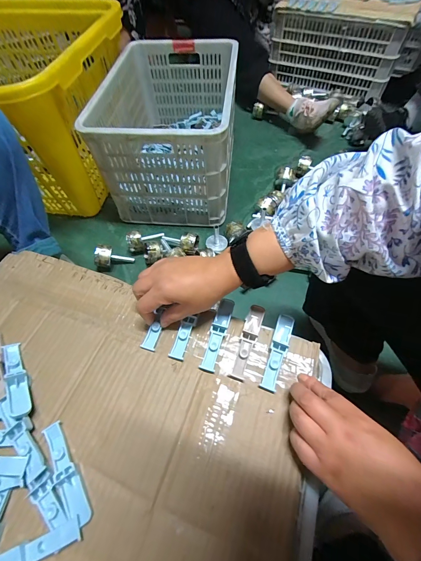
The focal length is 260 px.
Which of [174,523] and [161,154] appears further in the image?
[161,154]

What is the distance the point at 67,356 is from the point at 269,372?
0.845 feet

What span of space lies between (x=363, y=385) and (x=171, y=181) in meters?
0.666

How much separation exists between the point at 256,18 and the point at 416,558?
5.852 feet

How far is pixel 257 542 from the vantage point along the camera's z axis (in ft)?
0.802

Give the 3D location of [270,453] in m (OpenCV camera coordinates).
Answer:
(0.064, 0.186, 0.280)

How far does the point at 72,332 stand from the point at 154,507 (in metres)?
0.224

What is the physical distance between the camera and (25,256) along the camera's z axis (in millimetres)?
421

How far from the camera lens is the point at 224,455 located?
27.9cm

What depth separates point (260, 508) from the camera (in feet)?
0.843

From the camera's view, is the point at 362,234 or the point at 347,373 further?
the point at 347,373

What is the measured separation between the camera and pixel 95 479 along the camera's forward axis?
271 mm

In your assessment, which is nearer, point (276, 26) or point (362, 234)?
point (362, 234)

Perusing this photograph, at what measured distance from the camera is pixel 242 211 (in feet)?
2.903

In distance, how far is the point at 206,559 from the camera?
0.240 meters

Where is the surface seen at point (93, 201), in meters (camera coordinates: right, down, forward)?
(-0.372, -0.250, 0.827)

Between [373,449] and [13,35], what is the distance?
149.8cm

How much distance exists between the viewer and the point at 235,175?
95.8 cm

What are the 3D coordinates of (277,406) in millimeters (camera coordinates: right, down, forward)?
(79, 147, 305)

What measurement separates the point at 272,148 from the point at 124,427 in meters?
1.088

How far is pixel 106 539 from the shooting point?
0.248 m

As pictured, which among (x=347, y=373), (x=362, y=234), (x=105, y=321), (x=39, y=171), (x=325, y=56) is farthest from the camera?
(x=325, y=56)

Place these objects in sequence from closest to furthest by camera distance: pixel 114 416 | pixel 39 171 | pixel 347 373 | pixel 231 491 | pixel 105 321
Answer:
pixel 231 491, pixel 114 416, pixel 105 321, pixel 347 373, pixel 39 171
